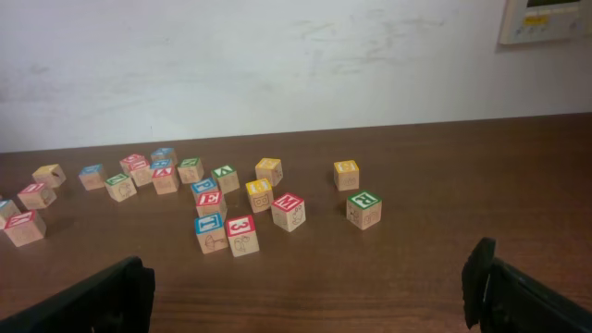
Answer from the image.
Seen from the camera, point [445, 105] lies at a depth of 59 cm.
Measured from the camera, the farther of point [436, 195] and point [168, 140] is point [168, 140].
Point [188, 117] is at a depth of 63 cm.
